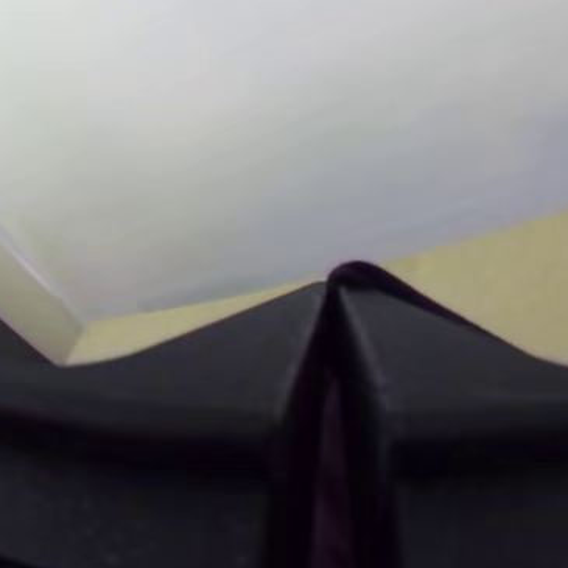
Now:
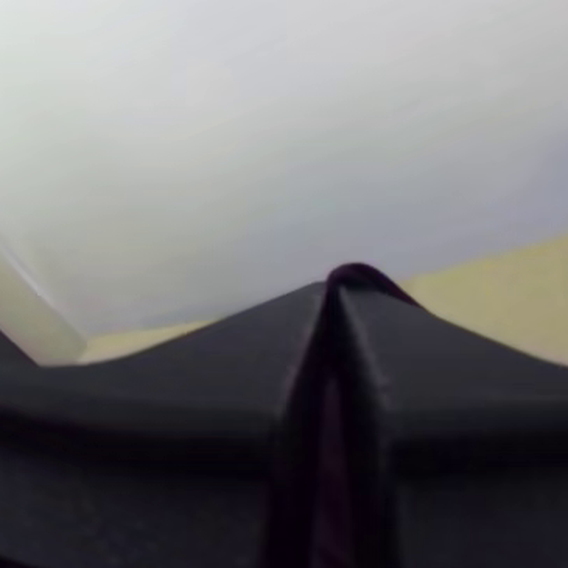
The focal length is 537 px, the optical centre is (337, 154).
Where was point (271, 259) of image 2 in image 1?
[271, 240]
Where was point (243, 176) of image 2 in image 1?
[240, 156]
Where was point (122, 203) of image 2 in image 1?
[118, 187]
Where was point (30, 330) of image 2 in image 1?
[32, 320]
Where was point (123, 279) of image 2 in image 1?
[122, 265]
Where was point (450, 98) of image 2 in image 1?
[452, 70]
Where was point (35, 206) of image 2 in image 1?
[31, 193]
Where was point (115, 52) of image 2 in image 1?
[106, 32]
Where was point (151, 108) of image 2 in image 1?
[144, 88]
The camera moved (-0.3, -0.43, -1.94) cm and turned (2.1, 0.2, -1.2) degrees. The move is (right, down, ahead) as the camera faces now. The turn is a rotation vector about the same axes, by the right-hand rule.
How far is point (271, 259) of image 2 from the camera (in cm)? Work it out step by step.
Match in image 1: (271, 240)
Lens distortion: small
Corrected for the turn = (271, 240) rotated by (-2.1, -0.2, 1.2) degrees = (267, 259)
Parallax in x = 267 - 271 = -4 px, too small to triangulate
Depth: about 73.9 cm
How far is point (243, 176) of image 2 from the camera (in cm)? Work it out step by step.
Match in image 1: (240, 156)
Lens distortion: small
Corrected for the turn = (240, 156) rotated by (-2.1, -0.2, 1.2) degrees = (238, 174)
Parallax in x = 238 - 243 = -5 px, too small to triangulate
Depth: about 66.4 cm
